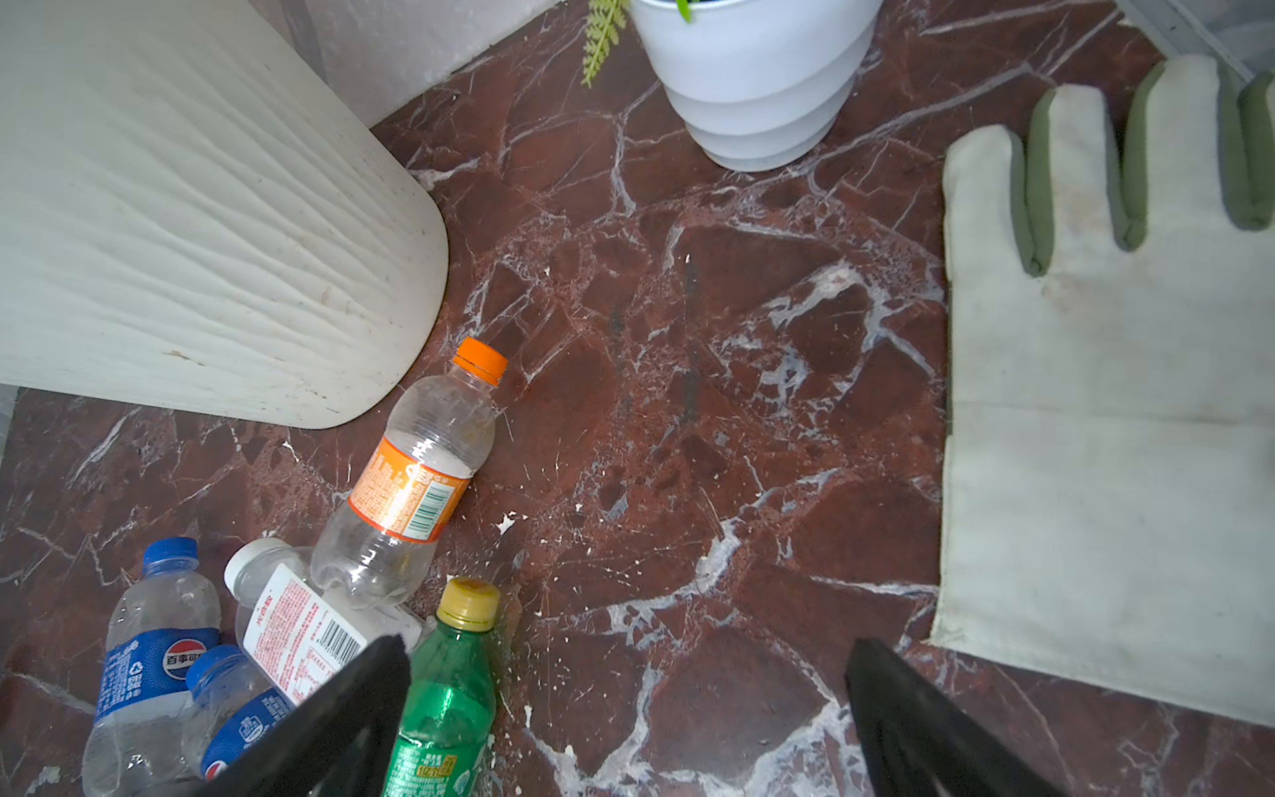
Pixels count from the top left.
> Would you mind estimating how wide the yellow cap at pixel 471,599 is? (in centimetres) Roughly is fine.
3
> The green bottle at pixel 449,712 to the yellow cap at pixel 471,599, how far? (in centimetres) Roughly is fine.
5
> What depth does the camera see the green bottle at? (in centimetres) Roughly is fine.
22
